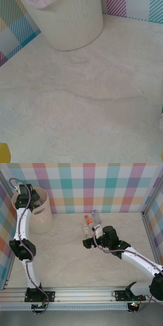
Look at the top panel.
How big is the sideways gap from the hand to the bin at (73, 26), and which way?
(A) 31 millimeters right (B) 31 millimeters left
(B) 31 millimeters left
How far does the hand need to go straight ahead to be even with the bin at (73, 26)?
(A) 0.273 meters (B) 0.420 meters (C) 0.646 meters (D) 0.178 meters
(B) 0.420 meters
